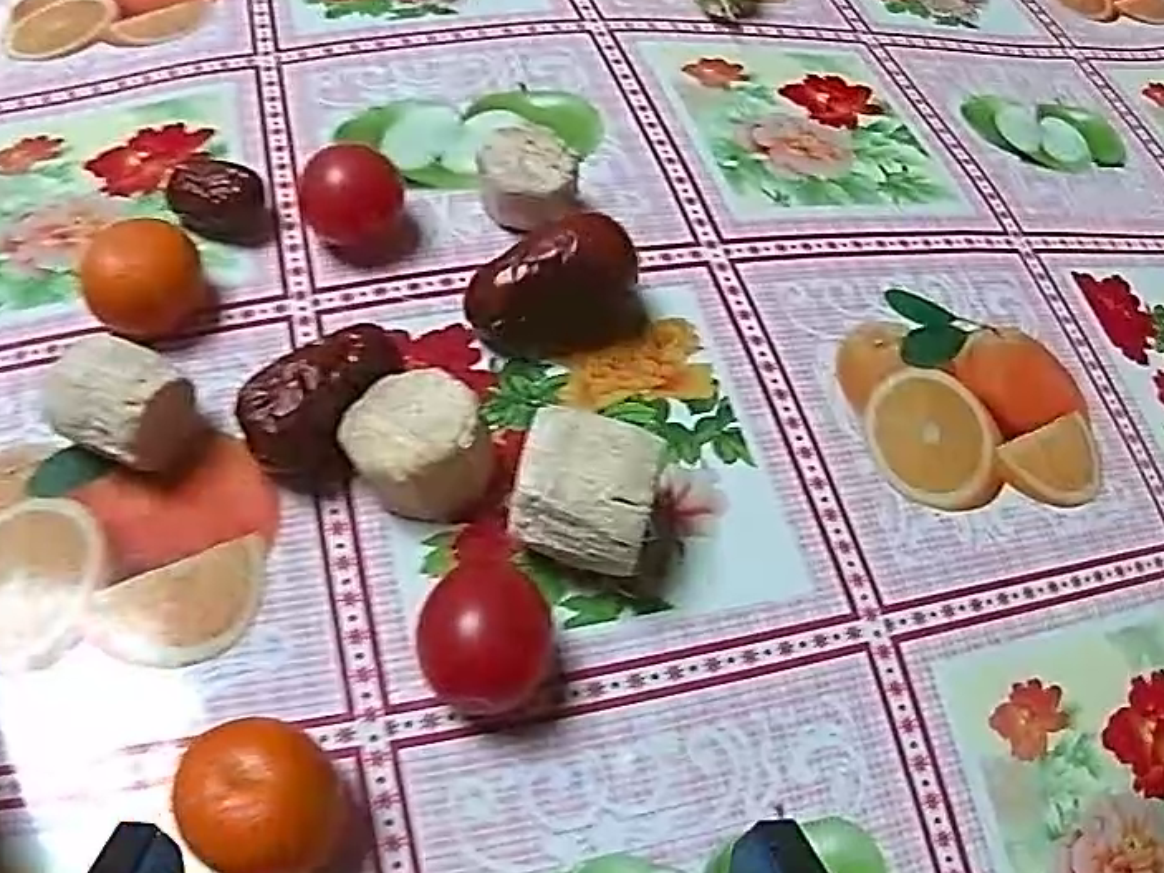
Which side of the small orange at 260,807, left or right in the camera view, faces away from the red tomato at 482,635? left
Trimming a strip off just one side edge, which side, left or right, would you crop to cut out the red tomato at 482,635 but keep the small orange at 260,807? right
